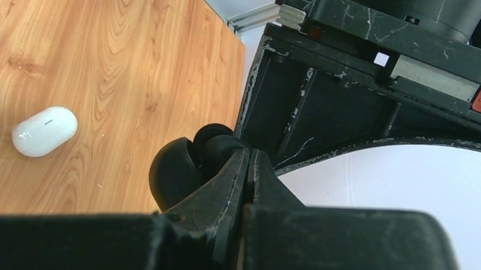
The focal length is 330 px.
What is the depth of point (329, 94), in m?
0.139
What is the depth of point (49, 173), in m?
0.354
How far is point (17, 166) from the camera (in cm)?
32.8
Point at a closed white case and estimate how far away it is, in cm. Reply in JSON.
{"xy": [44, 131], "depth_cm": 33.4}
